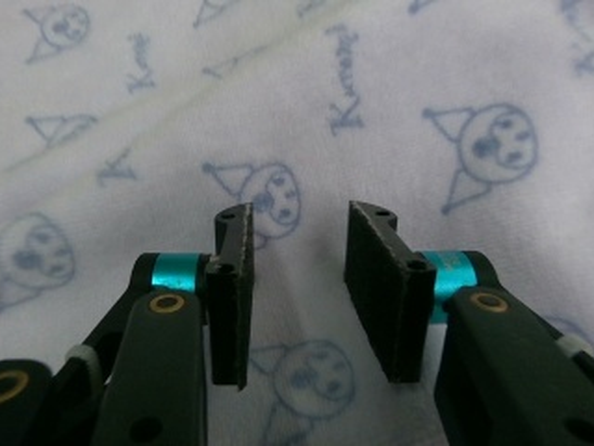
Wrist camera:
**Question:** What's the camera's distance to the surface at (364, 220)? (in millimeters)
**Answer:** Looks like 92 mm.

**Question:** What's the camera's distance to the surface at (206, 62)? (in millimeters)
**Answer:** Looks like 144 mm.

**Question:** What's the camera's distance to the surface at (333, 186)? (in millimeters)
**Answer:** Looks like 118 mm.

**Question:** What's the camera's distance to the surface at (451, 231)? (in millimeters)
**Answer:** Looks like 112 mm.

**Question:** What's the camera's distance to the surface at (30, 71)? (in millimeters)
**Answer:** Looks like 144 mm.

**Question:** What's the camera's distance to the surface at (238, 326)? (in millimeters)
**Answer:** Looks like 73 mm.

